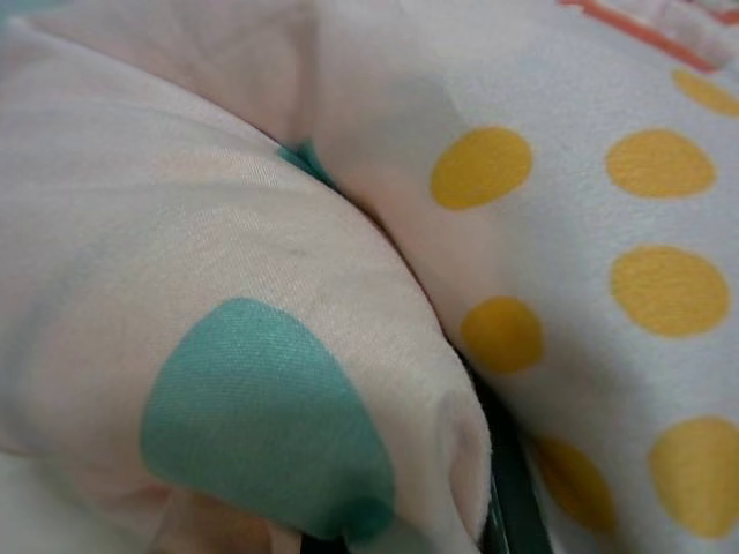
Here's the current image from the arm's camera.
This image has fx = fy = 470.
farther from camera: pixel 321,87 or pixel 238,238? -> pixel 321,87
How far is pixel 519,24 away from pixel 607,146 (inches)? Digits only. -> 0.9
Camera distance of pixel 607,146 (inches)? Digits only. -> 2.5
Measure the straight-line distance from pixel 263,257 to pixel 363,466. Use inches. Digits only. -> 1.2
